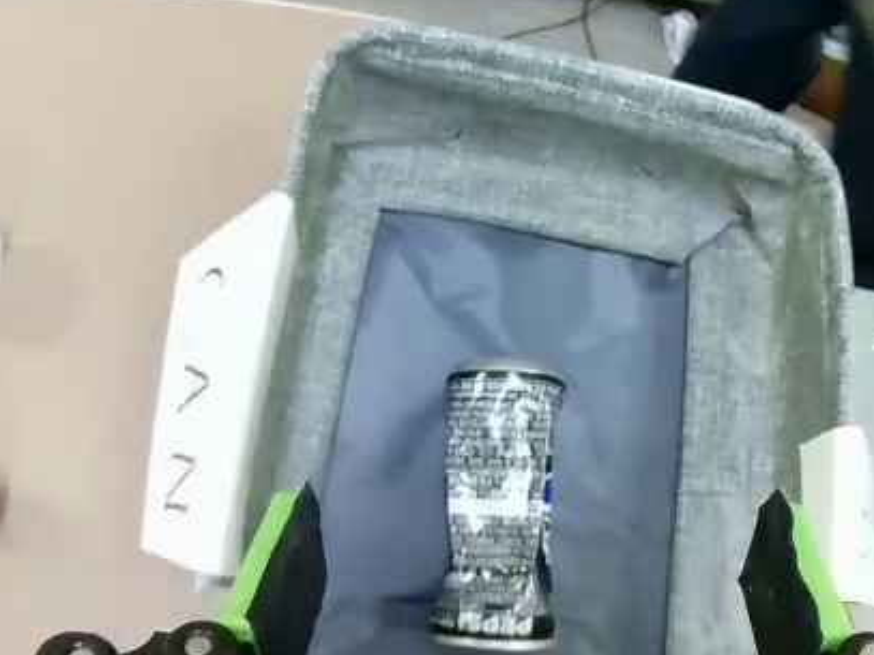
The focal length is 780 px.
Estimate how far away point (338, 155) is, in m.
0.345
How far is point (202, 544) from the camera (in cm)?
22.4
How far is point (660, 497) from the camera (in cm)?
34.2
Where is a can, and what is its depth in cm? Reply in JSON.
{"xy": [492, 606], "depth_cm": 27.2}
